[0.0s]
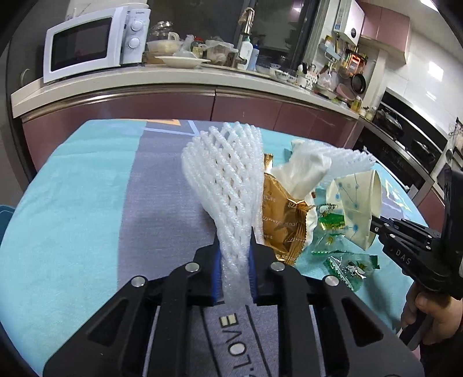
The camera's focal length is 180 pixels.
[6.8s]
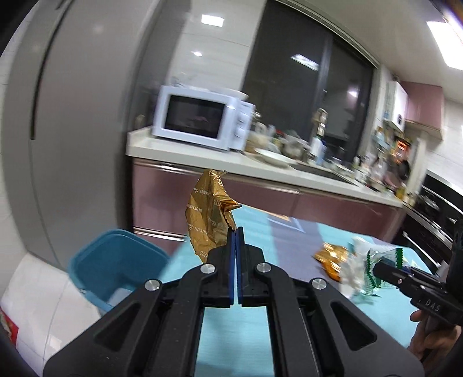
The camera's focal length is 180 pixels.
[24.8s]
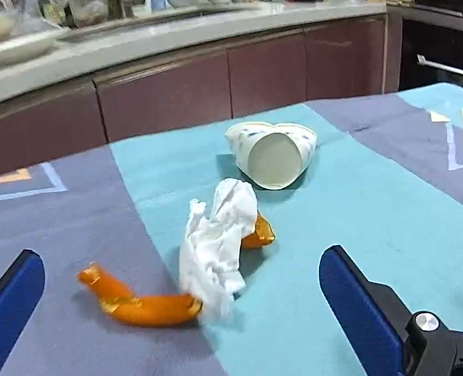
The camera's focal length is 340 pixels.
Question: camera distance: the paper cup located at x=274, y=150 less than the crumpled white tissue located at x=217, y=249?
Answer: No

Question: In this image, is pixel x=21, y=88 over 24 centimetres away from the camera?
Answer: Yes

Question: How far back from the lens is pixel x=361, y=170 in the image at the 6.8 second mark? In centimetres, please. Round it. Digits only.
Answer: 143

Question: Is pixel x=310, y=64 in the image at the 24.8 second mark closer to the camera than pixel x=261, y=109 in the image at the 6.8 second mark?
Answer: Yes

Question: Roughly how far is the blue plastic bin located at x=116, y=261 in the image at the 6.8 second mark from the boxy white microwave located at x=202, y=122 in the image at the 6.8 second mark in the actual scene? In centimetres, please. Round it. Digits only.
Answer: 63

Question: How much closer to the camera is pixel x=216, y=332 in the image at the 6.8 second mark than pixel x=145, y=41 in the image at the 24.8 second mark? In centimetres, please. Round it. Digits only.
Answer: 44

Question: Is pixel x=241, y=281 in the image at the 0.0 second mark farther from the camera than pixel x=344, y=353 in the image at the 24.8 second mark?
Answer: No

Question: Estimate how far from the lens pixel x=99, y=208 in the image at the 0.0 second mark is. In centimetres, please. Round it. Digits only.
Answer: 15

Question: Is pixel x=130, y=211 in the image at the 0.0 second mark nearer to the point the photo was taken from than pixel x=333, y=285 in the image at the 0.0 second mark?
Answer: No

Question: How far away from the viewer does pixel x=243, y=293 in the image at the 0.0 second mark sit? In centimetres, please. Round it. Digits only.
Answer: 10

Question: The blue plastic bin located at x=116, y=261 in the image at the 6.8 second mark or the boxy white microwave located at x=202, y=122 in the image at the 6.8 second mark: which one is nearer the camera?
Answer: blue plastic bin

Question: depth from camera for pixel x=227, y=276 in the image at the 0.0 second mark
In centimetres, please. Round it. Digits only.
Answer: 10

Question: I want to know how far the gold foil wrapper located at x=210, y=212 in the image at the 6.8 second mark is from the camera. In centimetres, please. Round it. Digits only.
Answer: 13

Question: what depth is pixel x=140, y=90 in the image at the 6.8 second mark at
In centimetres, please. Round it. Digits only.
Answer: 60

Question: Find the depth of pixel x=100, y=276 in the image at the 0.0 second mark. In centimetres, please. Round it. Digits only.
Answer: 10

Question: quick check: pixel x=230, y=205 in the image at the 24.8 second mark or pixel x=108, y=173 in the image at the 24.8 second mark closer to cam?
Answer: pixel x=230, y=205 in the image at the 24.8 second mark

